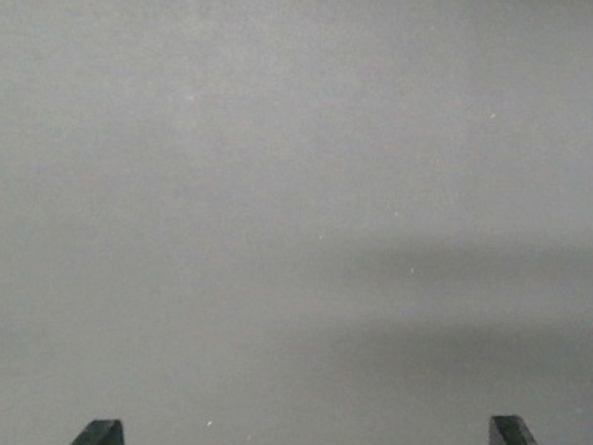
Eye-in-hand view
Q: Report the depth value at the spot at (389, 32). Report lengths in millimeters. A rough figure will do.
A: 465 mm.
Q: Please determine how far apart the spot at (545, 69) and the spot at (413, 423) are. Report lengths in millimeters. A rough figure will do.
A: 302 mm.
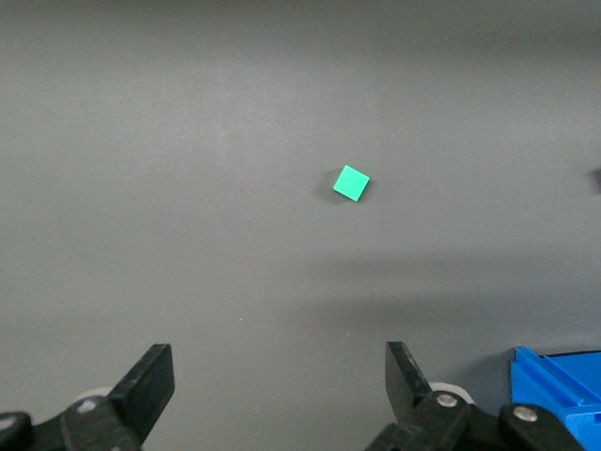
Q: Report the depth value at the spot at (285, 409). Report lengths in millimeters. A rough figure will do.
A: 549 mm.
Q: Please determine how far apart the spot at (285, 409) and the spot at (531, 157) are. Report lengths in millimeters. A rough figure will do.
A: 508 mm.
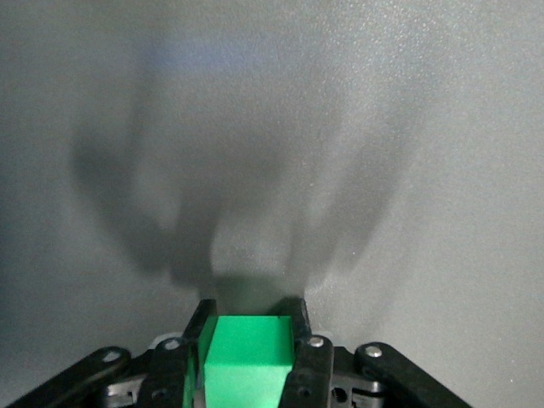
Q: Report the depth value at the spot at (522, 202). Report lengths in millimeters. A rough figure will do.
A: 144 mm.
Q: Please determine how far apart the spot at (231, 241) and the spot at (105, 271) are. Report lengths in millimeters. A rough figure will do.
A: 63 mm.
